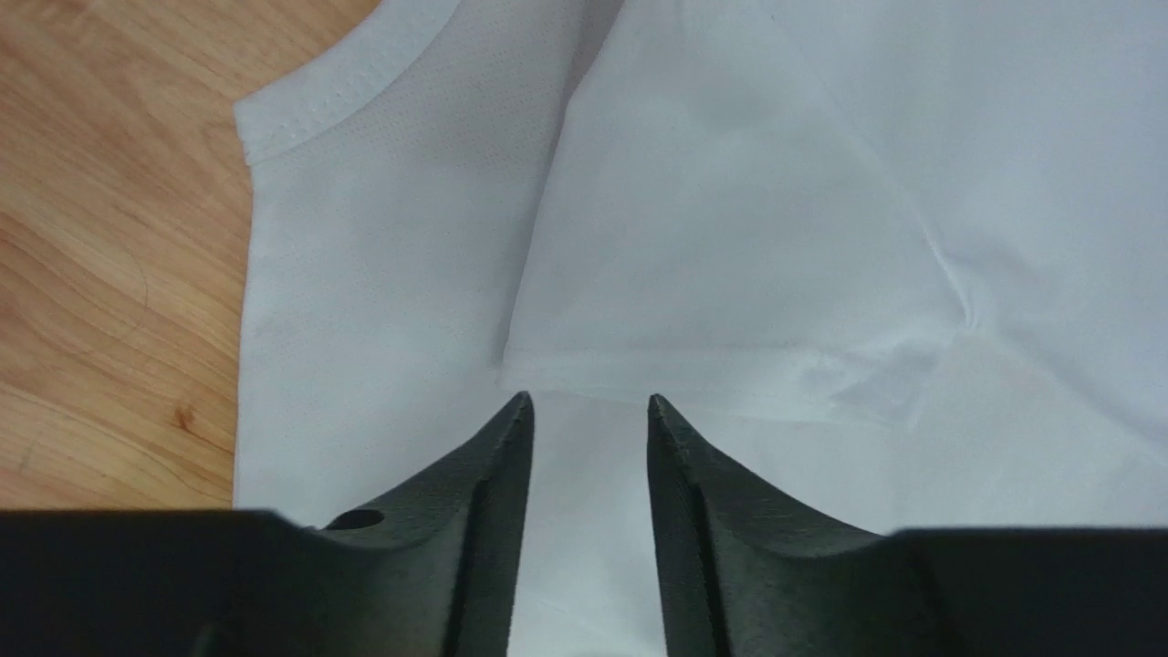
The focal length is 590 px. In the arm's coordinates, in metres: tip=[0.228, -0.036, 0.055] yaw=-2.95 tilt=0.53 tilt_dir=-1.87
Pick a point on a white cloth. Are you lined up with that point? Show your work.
White cloth: pixel (849, 226)
Where the gripper would land: (548, 331)
Gap right in the picture: about 0.107 m
Gap up in the picture: about 0.030 m
Picture right, in the arm's axes = (cos(yaw), sin(yaw)) = (cos(-2.95), sin(-2.95)) = (-0.982, -0.190)
Picture up, in the arm's axes = (-sin(yaw), cos(yaw)) = (0.190, -0.982)
Move = gap right * picture right + gap up * picture up = 0.107 * (-0.982, -0.190) + 0.030 * (0.190, -0.982) = (-0.099, -0.050) m
Goal = tip + move = (0.228, -0.036) + (-0.099, -0.050) = (0.129, -0.086) m
Distance to move = sqrt((-0.099)^2 + (-0.050)^2) = 0.111 m
Lined up (within 0.02 m)? 0.111 >= 0.02, so no
